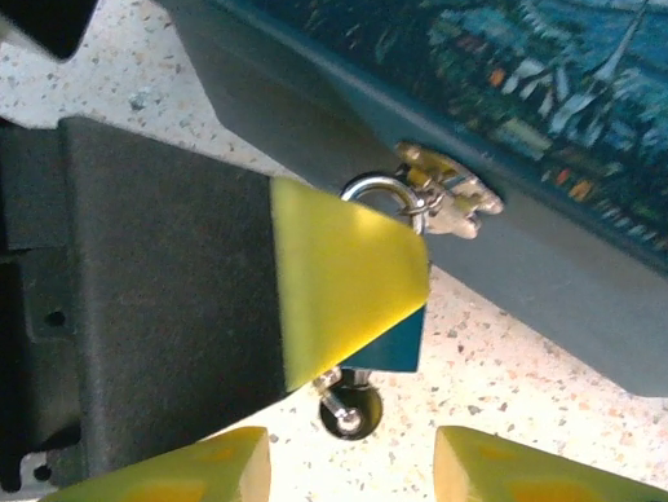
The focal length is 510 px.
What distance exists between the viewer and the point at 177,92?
0.646ft

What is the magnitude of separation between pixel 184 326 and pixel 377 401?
0.171 ft

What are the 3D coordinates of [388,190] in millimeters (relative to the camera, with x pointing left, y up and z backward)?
(-11, 13, -106)

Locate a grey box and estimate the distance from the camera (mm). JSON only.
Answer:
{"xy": [548, 64], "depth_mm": 91}

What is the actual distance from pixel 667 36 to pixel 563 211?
0.038m

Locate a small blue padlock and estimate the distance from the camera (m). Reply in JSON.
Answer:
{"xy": [397, 339], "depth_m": 0.104}

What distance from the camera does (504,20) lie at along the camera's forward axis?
0.092 m

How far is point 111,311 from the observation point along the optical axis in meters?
0.078

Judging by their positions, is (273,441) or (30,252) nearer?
(30,252)

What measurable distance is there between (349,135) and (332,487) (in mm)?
122

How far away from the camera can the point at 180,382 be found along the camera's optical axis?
0.079m

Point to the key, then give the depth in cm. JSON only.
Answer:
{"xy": [353, 413], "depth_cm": 10.8}

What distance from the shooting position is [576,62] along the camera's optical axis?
9.0cm

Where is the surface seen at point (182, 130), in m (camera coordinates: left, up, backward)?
(0.058, 0.046, -0.195)

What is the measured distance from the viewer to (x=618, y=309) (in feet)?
0.353

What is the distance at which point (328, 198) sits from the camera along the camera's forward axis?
8.4 centimetres

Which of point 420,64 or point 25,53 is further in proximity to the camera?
point 25,53

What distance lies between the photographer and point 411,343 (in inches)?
4.15

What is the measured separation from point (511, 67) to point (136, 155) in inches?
2.59

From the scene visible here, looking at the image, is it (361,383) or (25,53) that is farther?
(25,53)
